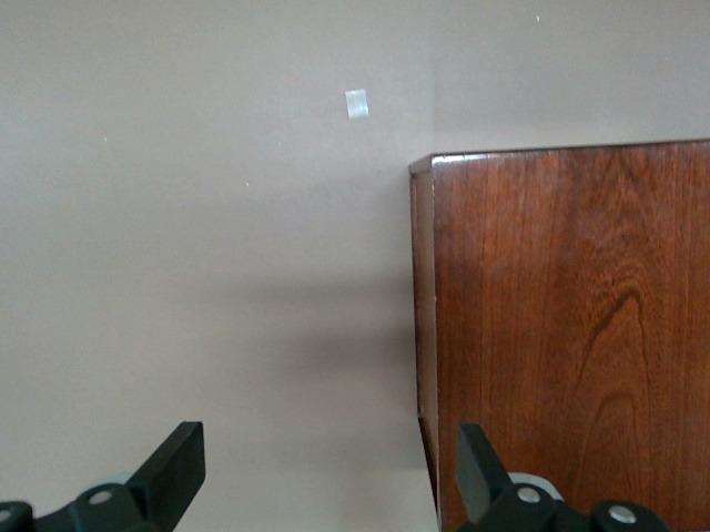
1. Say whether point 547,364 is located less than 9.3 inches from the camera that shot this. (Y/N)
N.
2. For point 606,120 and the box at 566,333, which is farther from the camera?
Point 606,120.
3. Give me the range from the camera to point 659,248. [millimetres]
Roughly 332 millimetres.
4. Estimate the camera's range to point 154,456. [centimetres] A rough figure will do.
Roughly 13 centimetres.
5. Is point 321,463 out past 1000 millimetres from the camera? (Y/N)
N.
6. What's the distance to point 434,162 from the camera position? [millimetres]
Roughly 323 millimetres.
